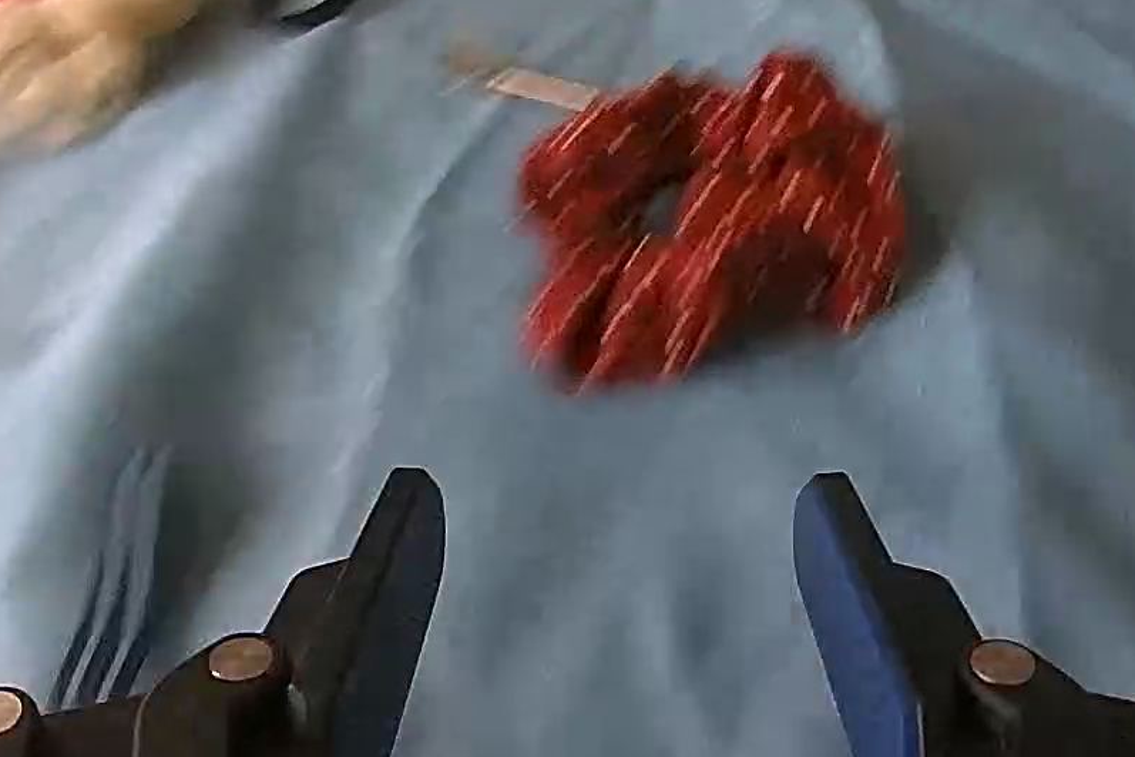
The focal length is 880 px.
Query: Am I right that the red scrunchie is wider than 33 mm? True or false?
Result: True
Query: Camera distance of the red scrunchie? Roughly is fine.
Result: Roughly 188 mm
